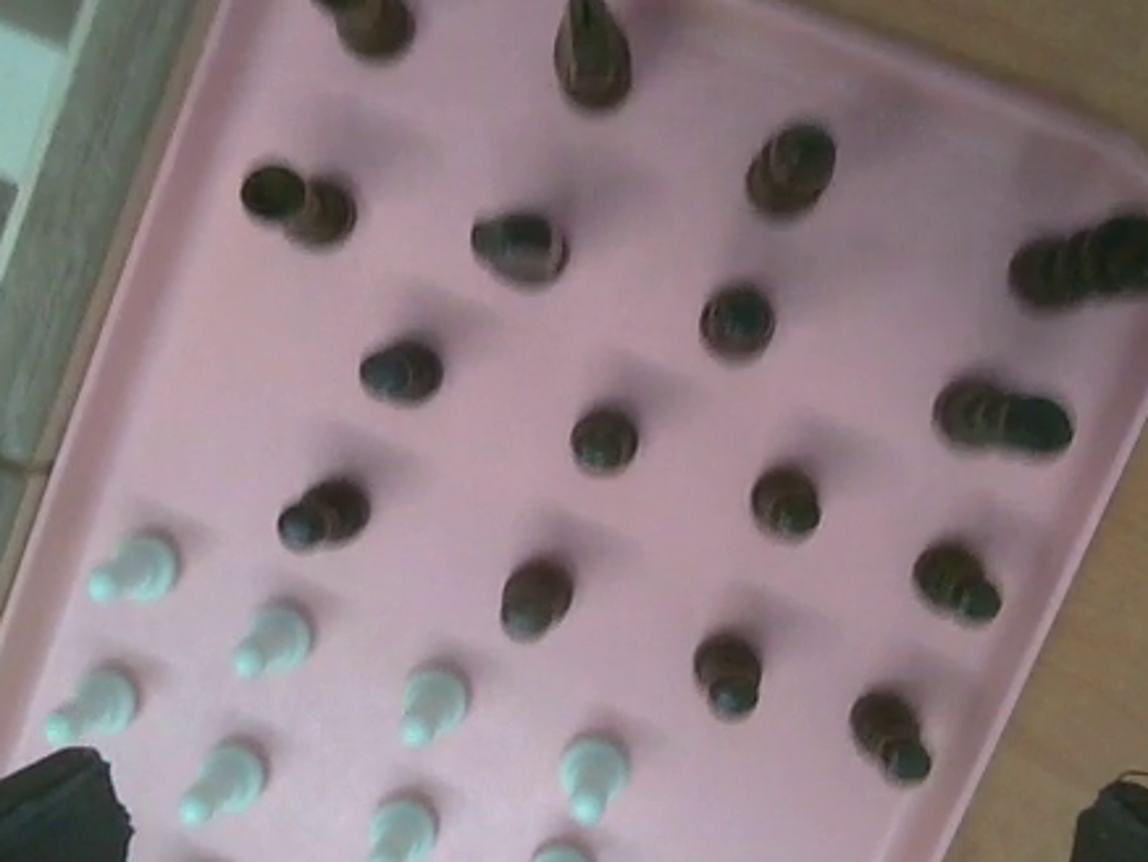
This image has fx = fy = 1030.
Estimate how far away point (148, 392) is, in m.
0.243
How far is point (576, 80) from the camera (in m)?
0.211
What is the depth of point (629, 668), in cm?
24.2
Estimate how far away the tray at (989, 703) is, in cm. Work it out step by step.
True size ≈ 22.1 cm
Edge pixels: (75, 409), (990, 754)
Apparent size = √((990 - 75)² + (754 - 409)²) = 978 px
Distance = focal length × true size / apparent size = 1030 × 22.1 / 978 = 23.3 cm
